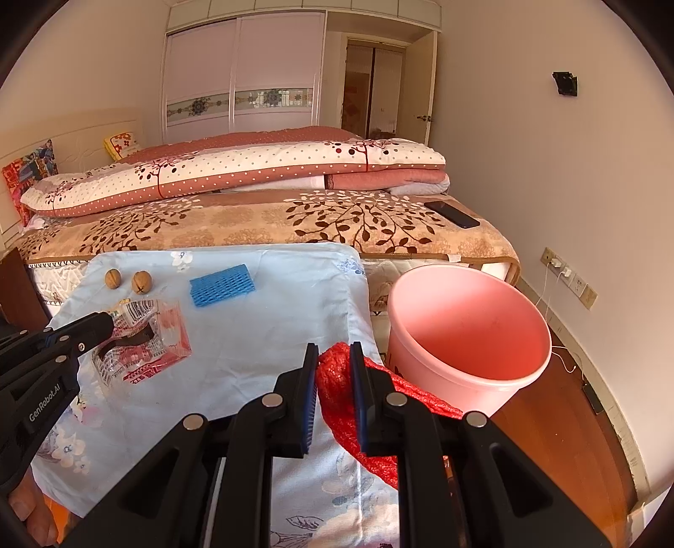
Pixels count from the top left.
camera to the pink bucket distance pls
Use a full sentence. The pink bucket appears at a camera distance of 15.1 inches.
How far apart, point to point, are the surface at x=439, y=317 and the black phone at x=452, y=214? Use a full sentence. The estimated distance from the black phone at x=452, y=214 to the surface at x=439, y=317 is 13.2 inches.
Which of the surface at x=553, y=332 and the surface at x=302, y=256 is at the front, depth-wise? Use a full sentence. Looking at the surface at x=553, y=332 and the surface at x=302, y=256, the camera sits closer to the surface at x=302, y=256.
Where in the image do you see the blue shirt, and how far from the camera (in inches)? I can't spot any blue shirt.
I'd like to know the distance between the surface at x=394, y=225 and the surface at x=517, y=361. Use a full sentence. Between the surface at x=394, y=225 and the surface at x=517, y=361, the distance is 14.2 inches.
